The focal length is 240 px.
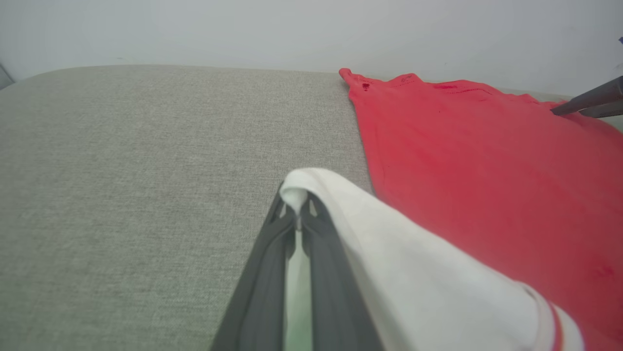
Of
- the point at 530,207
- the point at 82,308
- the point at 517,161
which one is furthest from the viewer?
the point at 517,161

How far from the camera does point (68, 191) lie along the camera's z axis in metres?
0.154

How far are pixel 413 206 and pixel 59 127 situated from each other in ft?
0.998

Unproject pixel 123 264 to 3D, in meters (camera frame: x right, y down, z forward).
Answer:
(-0.101, 0.054, 0.125)

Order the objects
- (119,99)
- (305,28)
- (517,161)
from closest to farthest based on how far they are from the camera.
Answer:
(517,161)
(119,99)
(305,28)

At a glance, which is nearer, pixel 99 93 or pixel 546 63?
pixel 99 93

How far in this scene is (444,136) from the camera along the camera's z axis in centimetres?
22.5

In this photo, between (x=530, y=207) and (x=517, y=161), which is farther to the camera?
(x=517, y=161)

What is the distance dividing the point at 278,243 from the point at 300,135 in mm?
150

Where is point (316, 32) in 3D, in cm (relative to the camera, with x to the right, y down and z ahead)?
(1.0, -25.8, 45.9)

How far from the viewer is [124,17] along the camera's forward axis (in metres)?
0.434

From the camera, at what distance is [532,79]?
20.82 inches

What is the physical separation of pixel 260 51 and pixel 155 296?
0.474 meters

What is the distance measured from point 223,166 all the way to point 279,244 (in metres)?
0.125

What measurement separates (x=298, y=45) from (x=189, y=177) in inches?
15.74

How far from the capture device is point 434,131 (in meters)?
0.229

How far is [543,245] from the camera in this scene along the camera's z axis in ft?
0.488

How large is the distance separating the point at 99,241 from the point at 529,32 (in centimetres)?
72.3

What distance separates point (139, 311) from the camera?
0.364ft

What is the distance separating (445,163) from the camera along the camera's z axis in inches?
7.76

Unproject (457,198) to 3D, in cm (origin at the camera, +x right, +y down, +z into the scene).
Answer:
(10.6, 2.3, 17.1)

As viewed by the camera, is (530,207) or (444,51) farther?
(444,51)

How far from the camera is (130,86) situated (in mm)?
264
